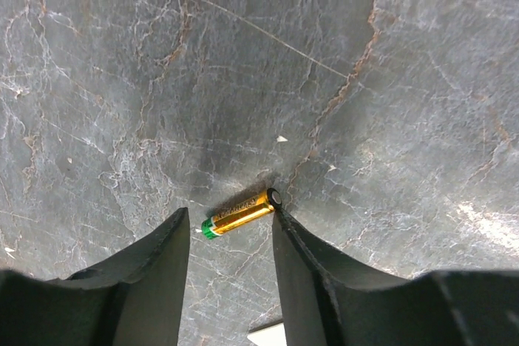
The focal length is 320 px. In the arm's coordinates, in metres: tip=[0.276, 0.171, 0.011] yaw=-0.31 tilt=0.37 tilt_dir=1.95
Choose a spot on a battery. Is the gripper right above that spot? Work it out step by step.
Battery: at (263, 203)
Spot straight below the gripper: (232, 211)
Offset right in the picture ≈ 0.014 m
Offset up in the picture ≈ 0.008 m
Picture right, in the arm's axes = (cos(yaw), sin(yaw)) = (cos(-0.31), sin(-0.31)) = (0.952, -0.305)
Picture up, in the arm's axes = (-sin(yaw), cos(yaw)) = (0.305, 0.952)
Move = offset right * picture right + offset up * picture up = 0.014 * (0.952, -0.305) + 0.008 * (0.305, 0.952) = (0.016, 0.003) m
Target = tip + move = (0.276, 0.171) + (0.016, 0.003) = (0.292, 0.174) m
Length of the move = sqrt(0.016^2 + 0.003^2) = 0.016 m
Lined up (within 0.02 m)? 0.016 < 0.02, so yes
